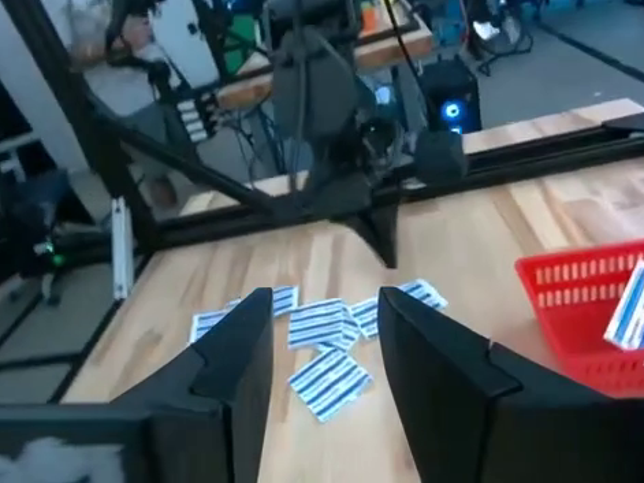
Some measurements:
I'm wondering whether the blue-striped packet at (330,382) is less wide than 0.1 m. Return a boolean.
true
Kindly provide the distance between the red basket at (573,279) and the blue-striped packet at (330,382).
Best guess: 0.231 m.
